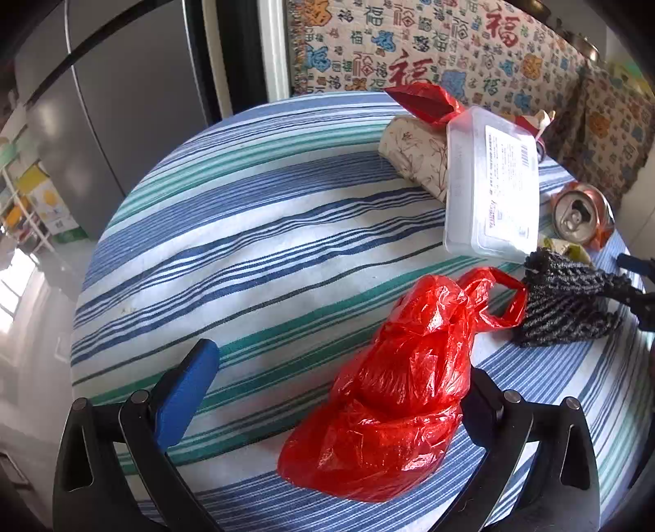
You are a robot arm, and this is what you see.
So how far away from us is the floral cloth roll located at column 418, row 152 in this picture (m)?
0.165 metres
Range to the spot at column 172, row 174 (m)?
0.209 metres
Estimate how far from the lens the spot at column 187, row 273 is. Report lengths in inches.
5.4 inches
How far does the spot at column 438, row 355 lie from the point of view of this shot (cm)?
6.8 centimetres
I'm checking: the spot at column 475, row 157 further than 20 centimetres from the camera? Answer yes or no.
No
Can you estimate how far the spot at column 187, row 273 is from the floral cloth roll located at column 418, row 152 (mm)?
179 millimetres
